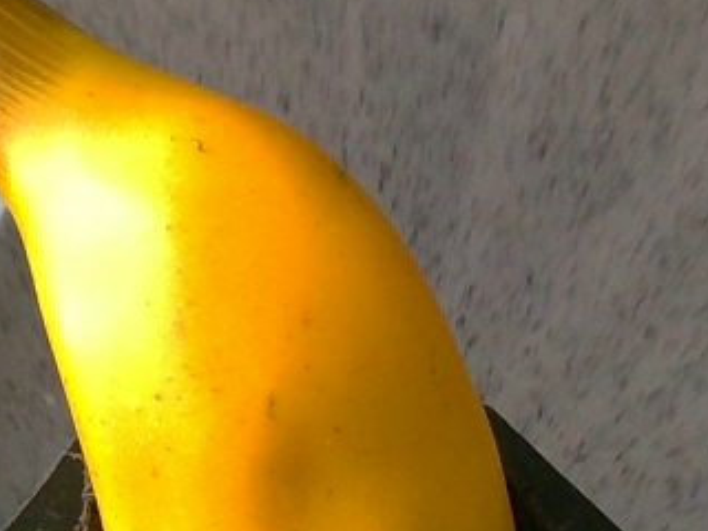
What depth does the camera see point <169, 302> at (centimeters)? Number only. 7.0
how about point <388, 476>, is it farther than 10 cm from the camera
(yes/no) no
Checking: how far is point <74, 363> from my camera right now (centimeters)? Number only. 7.3
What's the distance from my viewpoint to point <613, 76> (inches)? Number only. 9.8
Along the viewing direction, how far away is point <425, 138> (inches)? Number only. 9.7
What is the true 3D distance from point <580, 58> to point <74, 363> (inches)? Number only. 8.2
